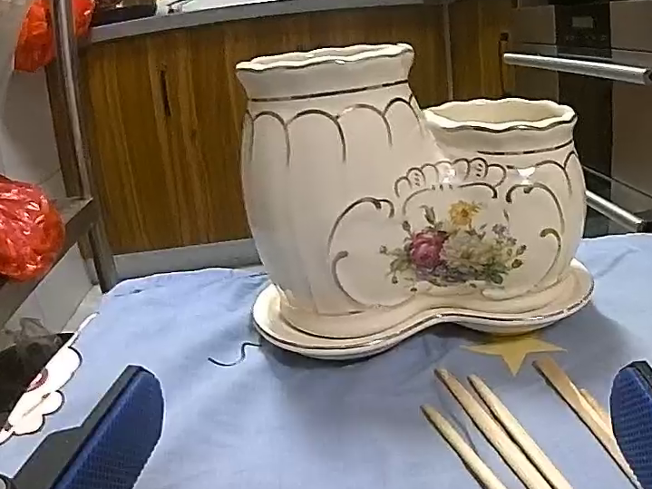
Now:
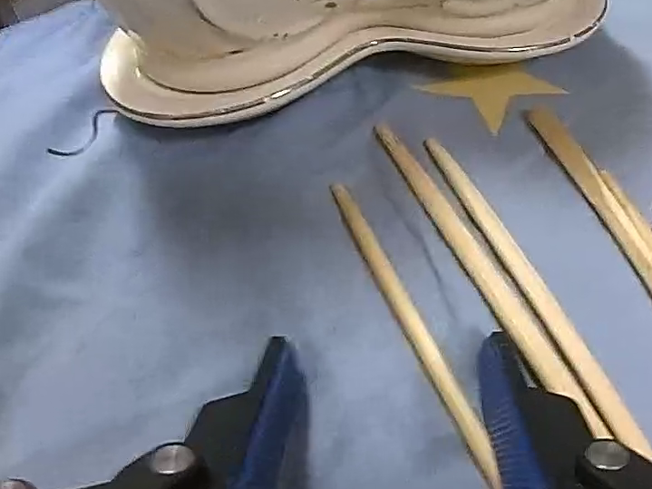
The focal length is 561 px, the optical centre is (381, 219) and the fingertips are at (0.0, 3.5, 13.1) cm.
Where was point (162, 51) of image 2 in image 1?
[308, 306]
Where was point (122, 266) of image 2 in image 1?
[268, 433]
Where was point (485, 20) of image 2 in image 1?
[508, 302]
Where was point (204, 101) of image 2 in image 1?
[329, 342]
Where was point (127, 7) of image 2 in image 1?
[294, 274]
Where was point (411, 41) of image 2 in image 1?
[460, 315]
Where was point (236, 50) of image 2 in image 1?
[354, 311]
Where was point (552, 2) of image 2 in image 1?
[554, 288]
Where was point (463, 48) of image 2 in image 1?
[493, 319]
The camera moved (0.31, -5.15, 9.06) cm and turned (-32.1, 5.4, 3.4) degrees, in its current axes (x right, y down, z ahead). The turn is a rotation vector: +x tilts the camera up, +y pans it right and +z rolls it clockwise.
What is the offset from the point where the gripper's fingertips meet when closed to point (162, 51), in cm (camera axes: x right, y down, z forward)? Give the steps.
Match in image 1: (308, 306)
Lens distortion: too large to triangulate
Depth ~ 15.5 cm
Right of the camera ~ -6.6 cm
Down from the camera ~ -5.1 cm
Offset = (right, down, depth) - fingertips = (-6.6, -5.1, 15.5) - (0.0, 3.5, 13.1) = (-6.6, -8.6, 2.4) cm
Would the fingertips close on that exact spot? no
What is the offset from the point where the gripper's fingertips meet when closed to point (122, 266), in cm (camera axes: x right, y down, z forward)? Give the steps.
Match in image 1: (268, 433)
Lens distortion: too large to triangulate
Depth ~ 14.5 cm
Right of the camera ~ -7.3 cm
Down from the camera ~ 1.3 cm
Offset = (right, down, depth) - fingertips = (-7.3, 1.3, 14.5) - (0.0, 3.5, 13.1) = (-7.3, -2.2, 1.4) cm
Would the fingertips close on that exact spot? no
